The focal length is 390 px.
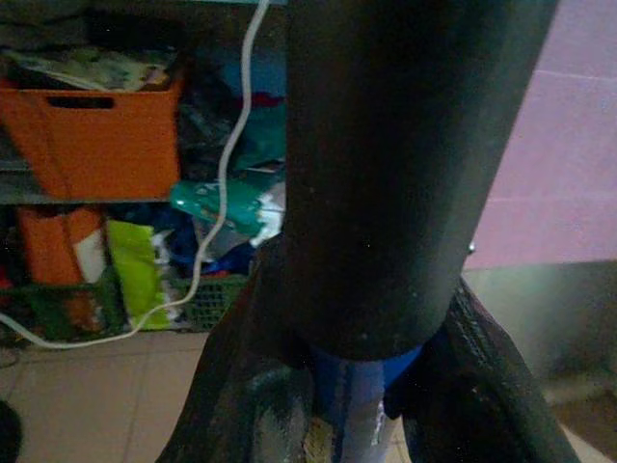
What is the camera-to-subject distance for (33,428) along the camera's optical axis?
84.1 cm

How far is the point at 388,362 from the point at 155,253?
881mm

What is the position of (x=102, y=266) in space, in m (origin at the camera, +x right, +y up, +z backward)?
(-0.469, -0.090, -0.892)

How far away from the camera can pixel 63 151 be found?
2.175ft

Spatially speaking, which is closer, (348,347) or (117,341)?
(348,347)

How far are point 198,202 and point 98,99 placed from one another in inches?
9.11

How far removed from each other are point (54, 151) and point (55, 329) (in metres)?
0.495

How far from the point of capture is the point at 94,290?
2.894ft

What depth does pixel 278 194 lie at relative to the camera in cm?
76.3

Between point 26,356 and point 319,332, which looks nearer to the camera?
point 319,332

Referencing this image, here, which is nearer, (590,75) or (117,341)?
(590,75)

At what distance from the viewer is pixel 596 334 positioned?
86.3cm

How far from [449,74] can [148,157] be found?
72.8 cm

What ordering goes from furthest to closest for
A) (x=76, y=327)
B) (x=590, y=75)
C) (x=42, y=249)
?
(x=76, y=327) → (x=42, y=249) → (x=590, y=75)

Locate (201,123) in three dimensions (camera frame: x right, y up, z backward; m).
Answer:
(-0.186, 0.183, -0.688)

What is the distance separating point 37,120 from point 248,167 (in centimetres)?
36.5

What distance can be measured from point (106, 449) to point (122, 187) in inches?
21.77

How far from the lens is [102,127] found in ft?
2.123

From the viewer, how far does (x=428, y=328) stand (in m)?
0.059

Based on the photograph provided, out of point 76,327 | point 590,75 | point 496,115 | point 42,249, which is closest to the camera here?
point 496,115

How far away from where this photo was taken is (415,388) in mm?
69

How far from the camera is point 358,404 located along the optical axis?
0.067 meters

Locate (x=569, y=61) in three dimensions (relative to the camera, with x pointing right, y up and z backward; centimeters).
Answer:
(30.3, 19.2, -44.7)
